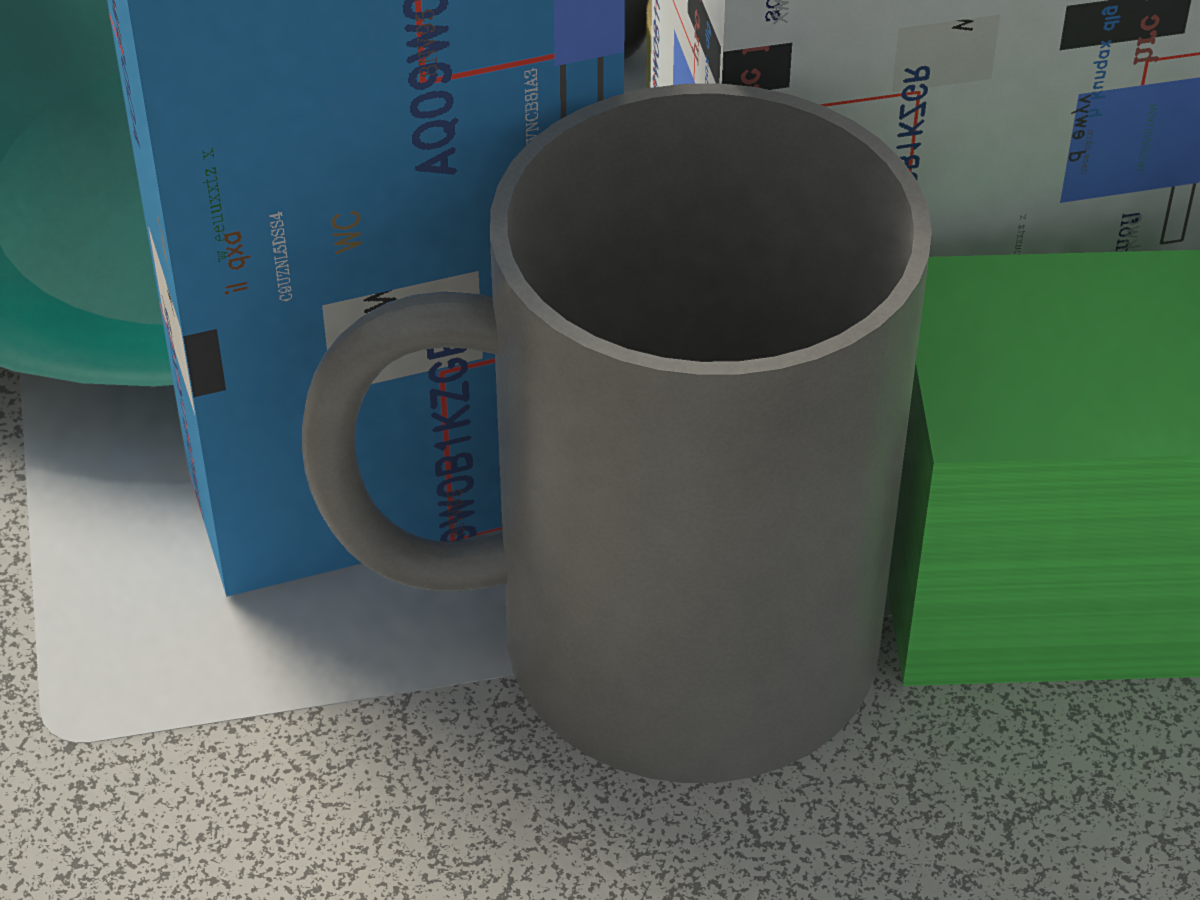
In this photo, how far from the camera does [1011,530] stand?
0.476 metres

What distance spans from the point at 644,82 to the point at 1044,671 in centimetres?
21.1

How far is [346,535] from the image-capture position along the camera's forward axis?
0.480 m

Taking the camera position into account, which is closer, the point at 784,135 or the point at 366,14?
the point at 366,14

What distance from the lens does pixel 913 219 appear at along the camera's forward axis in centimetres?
43.8

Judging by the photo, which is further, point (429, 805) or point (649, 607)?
point (429, 805)

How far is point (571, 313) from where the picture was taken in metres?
0.488

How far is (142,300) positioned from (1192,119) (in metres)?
0.240

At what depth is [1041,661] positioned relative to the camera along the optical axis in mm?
505

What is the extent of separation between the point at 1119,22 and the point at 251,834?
227 mm

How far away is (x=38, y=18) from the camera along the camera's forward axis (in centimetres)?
64.1

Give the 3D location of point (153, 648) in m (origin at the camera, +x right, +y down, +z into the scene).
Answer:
(-0.092, 0.041, 0.516)

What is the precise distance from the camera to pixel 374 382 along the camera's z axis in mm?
494

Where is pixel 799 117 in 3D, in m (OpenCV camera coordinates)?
(0.036, -0.061, 0.460)

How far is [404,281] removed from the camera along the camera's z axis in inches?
18.83

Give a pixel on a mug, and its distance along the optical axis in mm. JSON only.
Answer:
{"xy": [668, 477], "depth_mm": 430}

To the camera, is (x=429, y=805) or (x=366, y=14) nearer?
(x=366, y=14)

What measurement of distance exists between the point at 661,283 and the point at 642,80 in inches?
6.40
